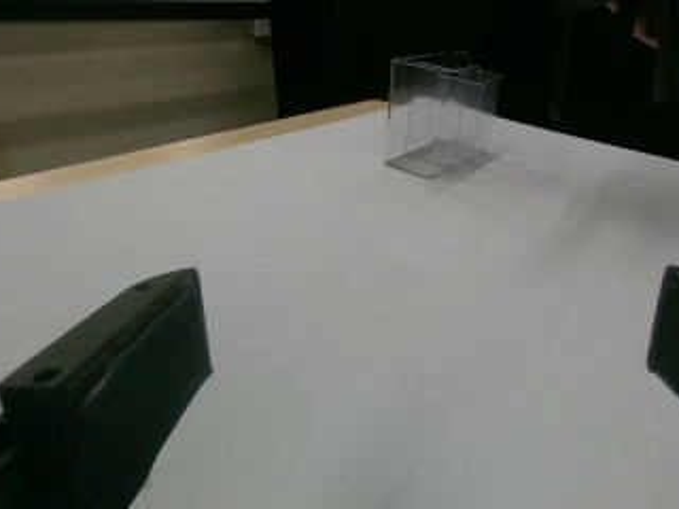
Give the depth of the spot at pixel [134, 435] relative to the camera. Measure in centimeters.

7.2 cm

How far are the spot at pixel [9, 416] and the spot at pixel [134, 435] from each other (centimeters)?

1.7 cm

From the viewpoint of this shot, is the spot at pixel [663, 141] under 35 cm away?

no

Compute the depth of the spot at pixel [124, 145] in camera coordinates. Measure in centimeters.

156.6 cm

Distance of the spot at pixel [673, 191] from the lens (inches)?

17.5 in

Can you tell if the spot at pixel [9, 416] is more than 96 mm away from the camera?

no

